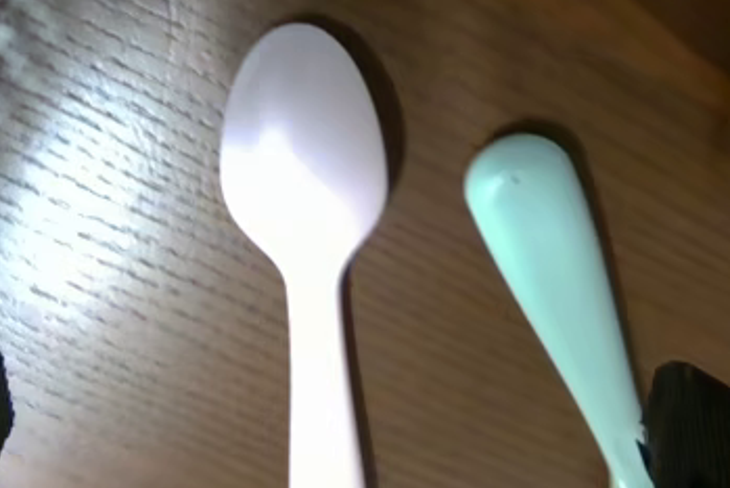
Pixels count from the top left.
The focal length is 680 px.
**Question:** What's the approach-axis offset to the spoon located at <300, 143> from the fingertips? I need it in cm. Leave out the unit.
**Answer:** 5.5

